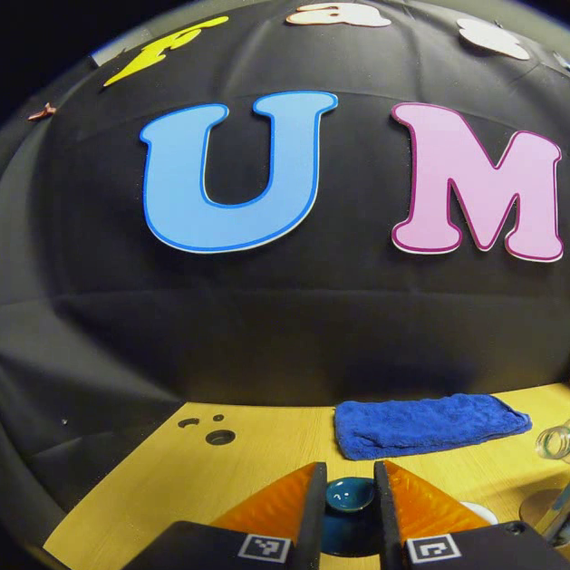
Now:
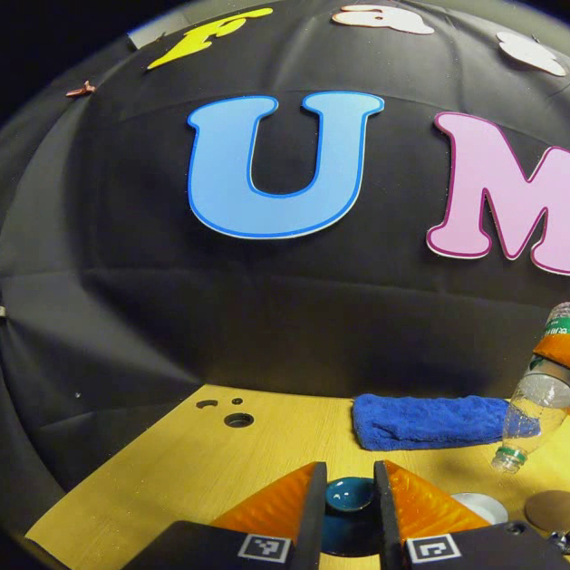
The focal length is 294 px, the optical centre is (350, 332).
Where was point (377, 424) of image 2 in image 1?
[358, 433]
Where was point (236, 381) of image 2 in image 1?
[216, 398]
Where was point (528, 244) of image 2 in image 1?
[501, 233]
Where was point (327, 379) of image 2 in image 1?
[306, 389]
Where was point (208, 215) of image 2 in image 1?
[165, 232]
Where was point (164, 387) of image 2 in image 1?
[146, 408]
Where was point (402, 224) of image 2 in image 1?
[366, 223]
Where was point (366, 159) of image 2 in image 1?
[322, 159]
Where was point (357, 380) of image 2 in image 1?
[336, 388]
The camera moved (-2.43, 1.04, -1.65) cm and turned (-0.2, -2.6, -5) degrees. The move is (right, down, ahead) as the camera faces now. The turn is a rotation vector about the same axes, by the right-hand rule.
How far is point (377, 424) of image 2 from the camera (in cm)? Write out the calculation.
Same point in image 1: (358, 433)
Lens distortion: too large to triangulate
Estimated depth ~ 44.9 cm
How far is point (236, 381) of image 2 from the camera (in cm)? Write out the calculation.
Same point in image 1: (216, 398)
Lens distortion: too large to triangulate
Estimated depth ~ 58.2 cm
